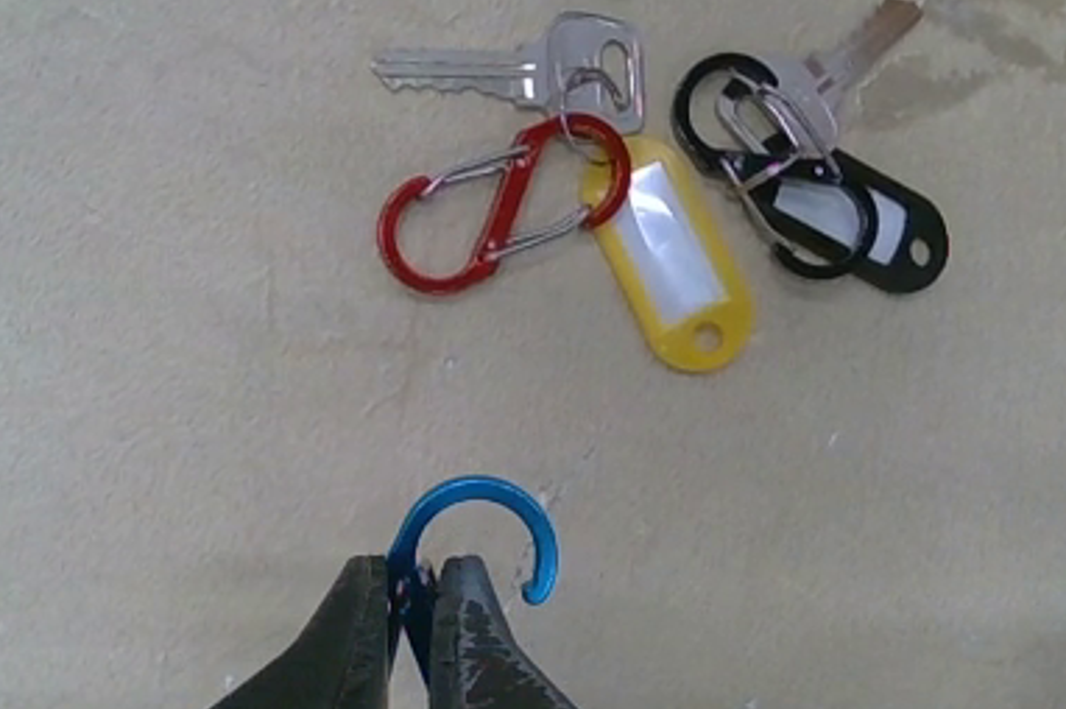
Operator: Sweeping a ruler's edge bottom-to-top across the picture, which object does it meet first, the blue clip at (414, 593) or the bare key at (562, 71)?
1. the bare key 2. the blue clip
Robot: 2
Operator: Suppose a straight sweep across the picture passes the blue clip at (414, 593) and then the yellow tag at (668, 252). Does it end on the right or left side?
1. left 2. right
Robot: 2
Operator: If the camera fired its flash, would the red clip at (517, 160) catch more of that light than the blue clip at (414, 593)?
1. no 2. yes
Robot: 1
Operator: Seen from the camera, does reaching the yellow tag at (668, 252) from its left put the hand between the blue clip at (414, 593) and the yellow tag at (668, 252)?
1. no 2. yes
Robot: 2
